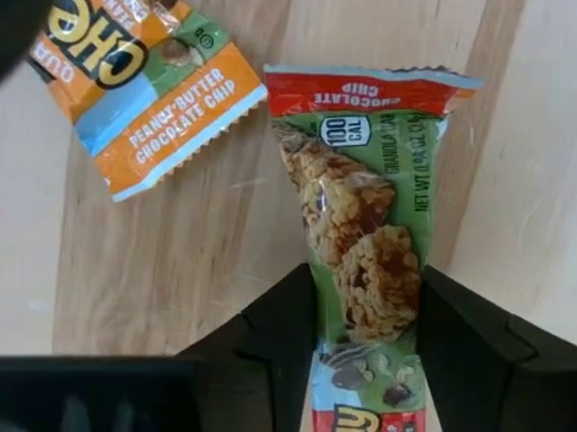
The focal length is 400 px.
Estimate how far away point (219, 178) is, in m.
0.09
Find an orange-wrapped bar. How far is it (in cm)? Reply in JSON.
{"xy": [140, 86], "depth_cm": 8.2}
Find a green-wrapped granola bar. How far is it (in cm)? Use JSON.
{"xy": [357, 199], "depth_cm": 8.3}
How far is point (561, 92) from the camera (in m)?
0.09
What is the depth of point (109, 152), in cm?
8.5
